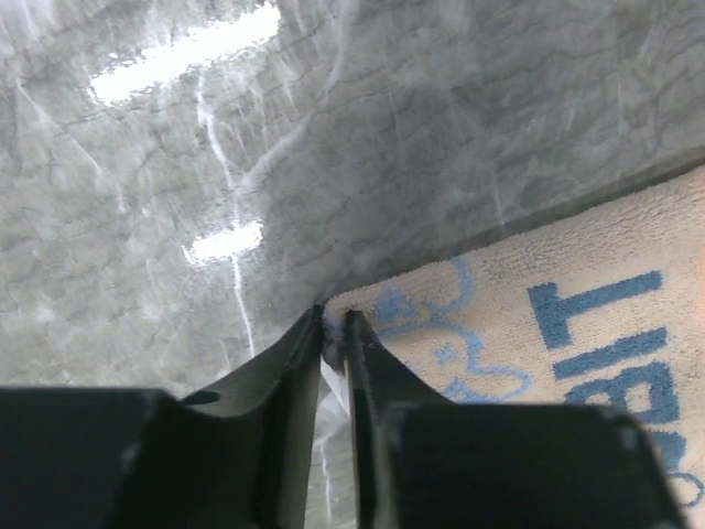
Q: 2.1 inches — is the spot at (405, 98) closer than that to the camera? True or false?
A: False.
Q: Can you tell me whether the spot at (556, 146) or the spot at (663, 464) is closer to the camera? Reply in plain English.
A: the spot at (556, 146)
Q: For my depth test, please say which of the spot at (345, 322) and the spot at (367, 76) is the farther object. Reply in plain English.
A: The spot at (345, 322), by depth.
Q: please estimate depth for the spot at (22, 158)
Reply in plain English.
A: Approximately 5 inches.
